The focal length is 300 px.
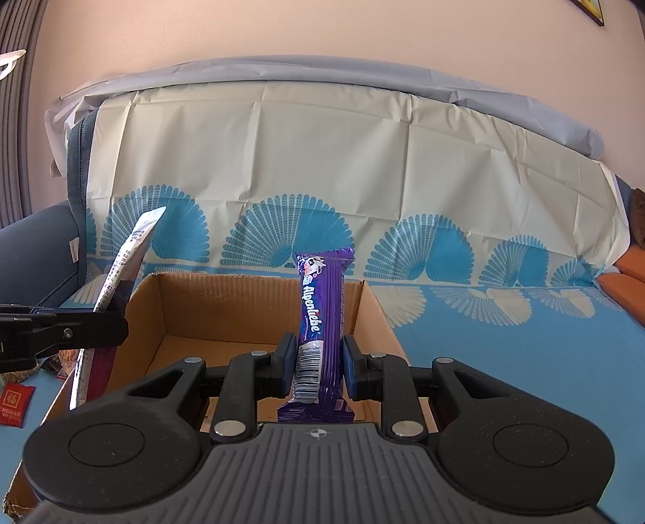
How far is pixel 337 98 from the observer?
1.827ft

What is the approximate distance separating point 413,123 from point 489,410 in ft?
2.14

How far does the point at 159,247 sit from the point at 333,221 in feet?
1.20

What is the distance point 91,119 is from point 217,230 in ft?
1.44

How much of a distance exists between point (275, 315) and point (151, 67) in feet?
2.48

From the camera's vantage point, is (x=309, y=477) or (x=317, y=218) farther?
(x=317, y=218)

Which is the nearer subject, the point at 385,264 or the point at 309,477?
the point at 309,477

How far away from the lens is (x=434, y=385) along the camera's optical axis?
8.5 cm

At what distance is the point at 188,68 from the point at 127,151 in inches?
9.05

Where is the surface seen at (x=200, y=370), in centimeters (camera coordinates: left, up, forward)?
(3.7, -3.1, 8.4)

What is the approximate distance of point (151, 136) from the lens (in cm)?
51.9

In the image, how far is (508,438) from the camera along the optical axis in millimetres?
47

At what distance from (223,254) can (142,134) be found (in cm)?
32.8

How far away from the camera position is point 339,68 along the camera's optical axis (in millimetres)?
565

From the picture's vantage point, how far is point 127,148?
51.3 cm

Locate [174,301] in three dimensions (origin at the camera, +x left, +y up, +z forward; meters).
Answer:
(0.191, -0.041, 0.362)

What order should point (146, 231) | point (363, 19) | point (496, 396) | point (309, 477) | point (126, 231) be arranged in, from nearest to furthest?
point (309, 477) < point (496, 396) < point (146, 231) < point (126, 231) < point (363, 19)

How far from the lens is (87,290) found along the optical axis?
1.582 feet

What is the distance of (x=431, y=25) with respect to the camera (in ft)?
1.99

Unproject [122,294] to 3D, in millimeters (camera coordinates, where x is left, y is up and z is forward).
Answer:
(110, -14, 141)

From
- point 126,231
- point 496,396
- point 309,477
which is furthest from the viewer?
point 126,231

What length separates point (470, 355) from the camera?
0.44 meters

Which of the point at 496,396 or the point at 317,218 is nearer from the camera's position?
the point at 496,396
